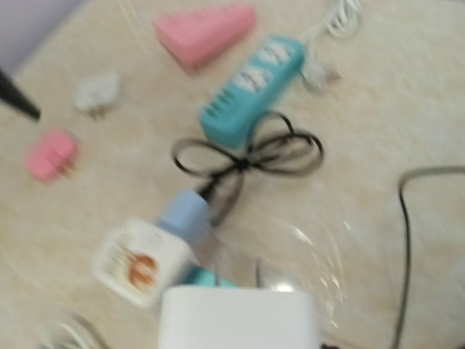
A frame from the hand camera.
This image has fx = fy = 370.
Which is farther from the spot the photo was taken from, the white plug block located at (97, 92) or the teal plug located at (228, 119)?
the white plug block
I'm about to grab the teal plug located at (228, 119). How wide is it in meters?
0.055 m
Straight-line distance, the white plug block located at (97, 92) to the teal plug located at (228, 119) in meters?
0.211 m
